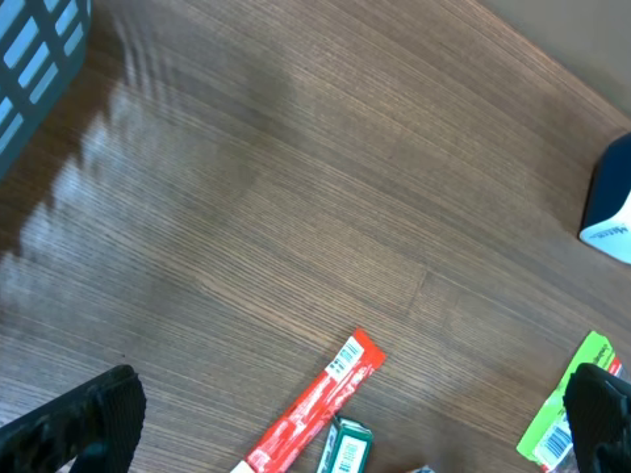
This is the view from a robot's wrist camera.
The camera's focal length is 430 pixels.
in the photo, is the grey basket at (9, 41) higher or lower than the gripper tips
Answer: higher
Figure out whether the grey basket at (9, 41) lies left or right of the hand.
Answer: left
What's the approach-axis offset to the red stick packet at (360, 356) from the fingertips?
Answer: 18.8cm
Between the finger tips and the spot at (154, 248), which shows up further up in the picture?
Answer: the spot at (154, 248)
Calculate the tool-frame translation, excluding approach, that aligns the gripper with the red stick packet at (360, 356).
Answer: 0.3cm to the right, then 15.8cm down
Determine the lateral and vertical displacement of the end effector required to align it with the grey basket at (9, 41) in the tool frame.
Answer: 16.3cm to the left, then 6.8cm up
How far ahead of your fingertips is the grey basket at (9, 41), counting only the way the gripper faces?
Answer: 14.9cm
